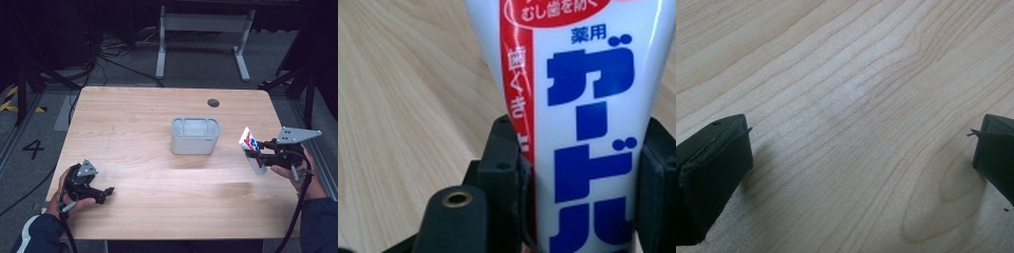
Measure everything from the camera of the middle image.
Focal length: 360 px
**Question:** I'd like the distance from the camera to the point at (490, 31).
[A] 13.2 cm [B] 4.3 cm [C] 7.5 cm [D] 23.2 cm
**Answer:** [C] 7.5 cm

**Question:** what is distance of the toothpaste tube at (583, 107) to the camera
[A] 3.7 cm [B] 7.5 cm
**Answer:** [B] 7.5 cm

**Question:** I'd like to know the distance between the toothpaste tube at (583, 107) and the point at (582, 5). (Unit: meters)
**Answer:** 0.021 m

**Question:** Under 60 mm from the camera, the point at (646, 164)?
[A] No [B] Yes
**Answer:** [A] No

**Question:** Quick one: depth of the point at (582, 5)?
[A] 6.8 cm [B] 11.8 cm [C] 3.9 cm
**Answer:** [A] 6.8 cm

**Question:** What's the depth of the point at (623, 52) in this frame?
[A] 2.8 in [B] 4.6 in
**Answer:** [A] 2.8 in

